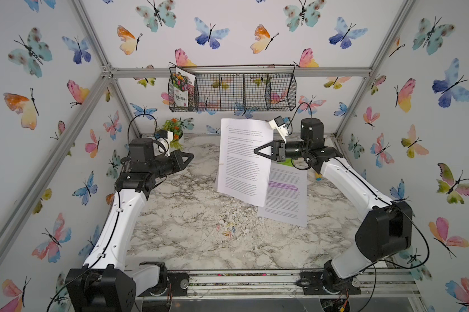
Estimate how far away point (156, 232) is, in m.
0.877
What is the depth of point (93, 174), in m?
0.892
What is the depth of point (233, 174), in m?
0.801
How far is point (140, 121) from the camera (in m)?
1.178
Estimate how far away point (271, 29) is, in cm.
83.8
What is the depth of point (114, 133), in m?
1.048
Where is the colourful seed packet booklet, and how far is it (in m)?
(183, 82), 0.888 m
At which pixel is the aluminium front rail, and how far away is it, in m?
(392, 281), 0.766 m
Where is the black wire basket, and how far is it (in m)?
(257, 87), 1.007 m
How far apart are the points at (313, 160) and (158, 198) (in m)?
0.701
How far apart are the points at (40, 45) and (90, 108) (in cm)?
23.4
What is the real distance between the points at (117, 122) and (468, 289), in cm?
142.9
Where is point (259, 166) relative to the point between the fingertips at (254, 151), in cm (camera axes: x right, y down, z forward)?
1.9, 5.1, 0.2
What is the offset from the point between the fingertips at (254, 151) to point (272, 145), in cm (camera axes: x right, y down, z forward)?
5.6, -2.1, -3.1
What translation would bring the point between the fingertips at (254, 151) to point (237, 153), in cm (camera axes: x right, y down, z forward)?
-5.6, 0.5, 5.2
